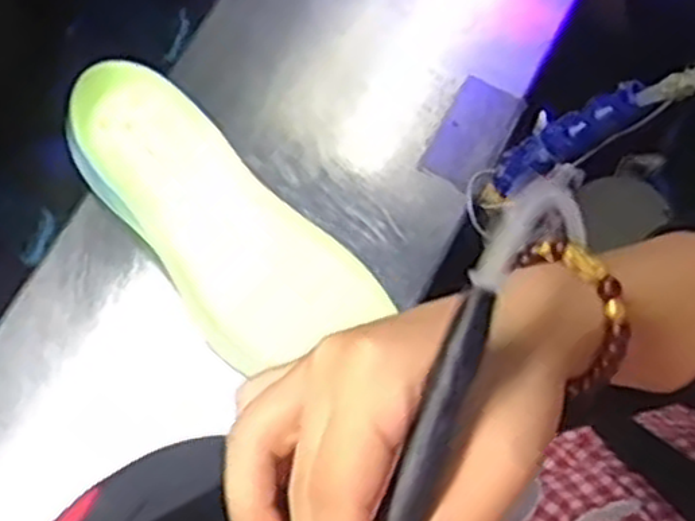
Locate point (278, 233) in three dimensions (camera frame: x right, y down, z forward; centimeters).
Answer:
(-4.5, -1.8, 60.9)

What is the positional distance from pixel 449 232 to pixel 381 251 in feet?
0.17

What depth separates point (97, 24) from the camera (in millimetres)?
805

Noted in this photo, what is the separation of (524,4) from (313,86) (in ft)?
0.58

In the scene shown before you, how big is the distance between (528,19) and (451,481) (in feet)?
1.69

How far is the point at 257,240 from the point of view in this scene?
1.996 ft

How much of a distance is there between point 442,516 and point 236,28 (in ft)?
1.64

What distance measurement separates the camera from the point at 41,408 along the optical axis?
0.59 meters

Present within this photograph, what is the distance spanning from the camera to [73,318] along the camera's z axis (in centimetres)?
61.5

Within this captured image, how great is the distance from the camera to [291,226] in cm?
61.0

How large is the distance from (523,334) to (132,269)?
39.4 cm

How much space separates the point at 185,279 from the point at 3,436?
0.15 metres

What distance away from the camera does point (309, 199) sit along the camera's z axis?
0.65 m

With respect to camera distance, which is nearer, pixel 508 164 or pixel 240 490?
pixel 240 490

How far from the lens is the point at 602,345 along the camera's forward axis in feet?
1.02

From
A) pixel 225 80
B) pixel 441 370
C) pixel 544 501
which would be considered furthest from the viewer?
pixel 225 80

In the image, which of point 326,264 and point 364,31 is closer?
point 326,264

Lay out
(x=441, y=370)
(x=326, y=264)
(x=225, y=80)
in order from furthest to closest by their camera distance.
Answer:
1. (x=225, y=80)
2. (x=326, y=264)
3. (x=441, y=370)

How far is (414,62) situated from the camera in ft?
2.27

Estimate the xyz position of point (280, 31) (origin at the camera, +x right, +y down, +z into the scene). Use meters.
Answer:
(-0.049, -0.167, 0.675)

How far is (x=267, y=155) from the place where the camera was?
0.66 metres

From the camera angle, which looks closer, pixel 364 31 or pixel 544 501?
pixel 544 501

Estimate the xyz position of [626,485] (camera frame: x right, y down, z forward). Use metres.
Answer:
(0.149, 0.120, 0.505)
